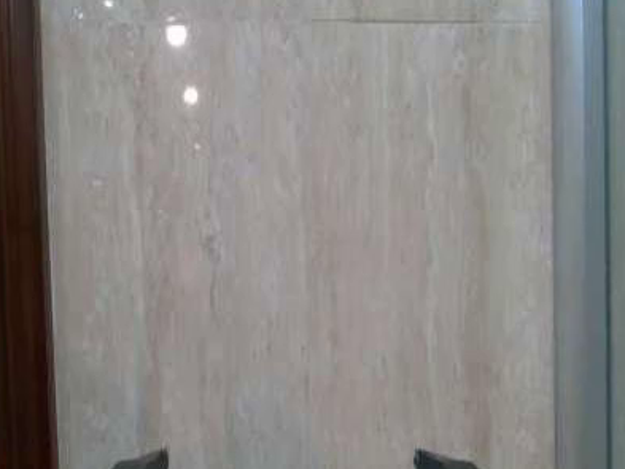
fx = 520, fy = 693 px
Find the distance between point <617, 239> and the camera.
=> About 54.2 centimetres.
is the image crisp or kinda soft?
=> It's a bit soft and low-res, with little fine detail.
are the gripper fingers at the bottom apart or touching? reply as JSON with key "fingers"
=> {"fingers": "apart"}
Give me the depth of the spot seen at <574, 223>.
=> About 55.3 centimetres.
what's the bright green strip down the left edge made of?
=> It's dark reddish-brown, looks like wood
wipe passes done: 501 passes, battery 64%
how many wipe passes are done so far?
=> 501 passes
